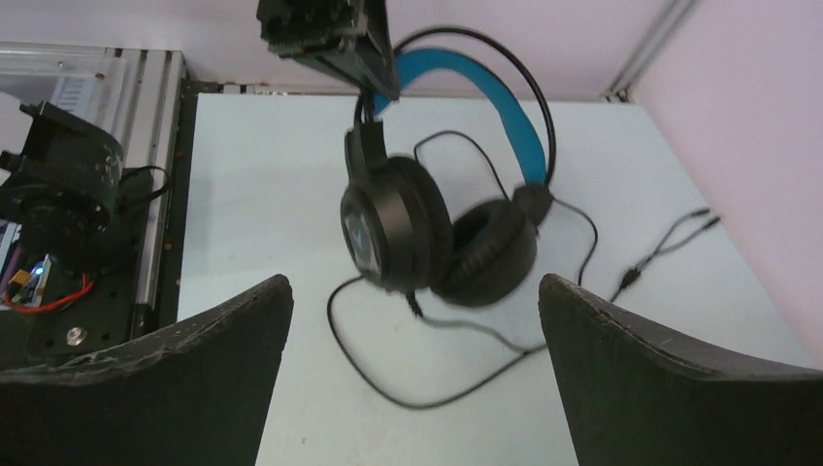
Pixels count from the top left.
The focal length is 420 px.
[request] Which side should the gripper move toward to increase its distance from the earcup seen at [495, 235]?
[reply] Left.
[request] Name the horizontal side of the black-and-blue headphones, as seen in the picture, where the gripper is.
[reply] Left.
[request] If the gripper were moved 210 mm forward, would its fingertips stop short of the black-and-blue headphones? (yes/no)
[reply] No.
